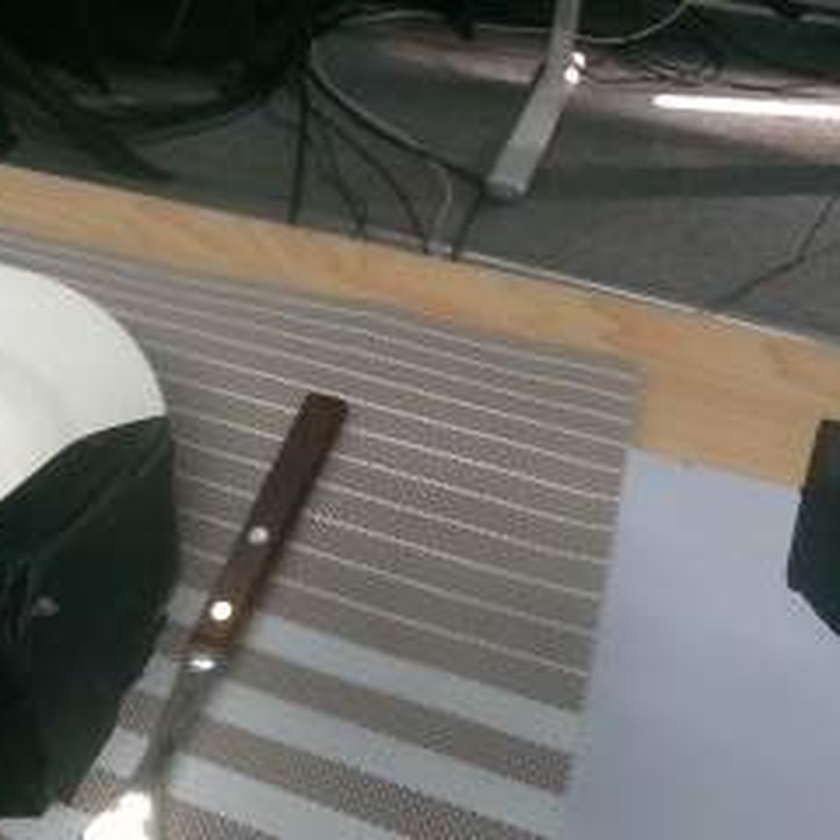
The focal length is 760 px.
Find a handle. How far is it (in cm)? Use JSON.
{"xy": [257, 551], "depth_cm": 24.2}
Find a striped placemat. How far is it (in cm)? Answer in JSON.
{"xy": [390, 719], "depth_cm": 21.9}
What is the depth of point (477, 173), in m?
1.412
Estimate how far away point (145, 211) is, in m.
0.390
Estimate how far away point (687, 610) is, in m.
0.239
